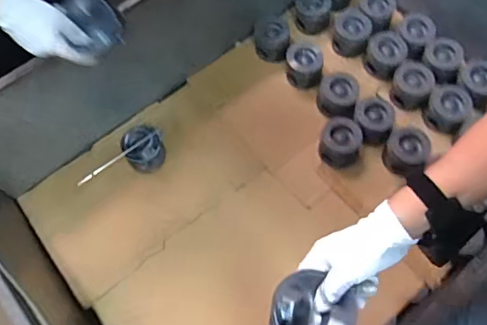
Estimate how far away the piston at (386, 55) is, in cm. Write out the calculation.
Endpoints: (399, 35), (369, 71)
Actual size ≈ 11.4 cm
Size in pixels = sqrt((399 - 369)^2 + (71 - 35)^2) = 47 px
Focal length ≈ 470 px
Distance = focal length * actual size / size in pixels = 470 * 11.4 / 47 = 114.0 cm
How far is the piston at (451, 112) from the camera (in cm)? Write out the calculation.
Endpoints: (424, 111), (473, 111)
Actual size ≈ 11.3 cm
Size in pixels = 473 - 424 = 49 px
Distance = focal length * actual size / size in pixels = 470 * 11.3 / 49 = 108.4 cm
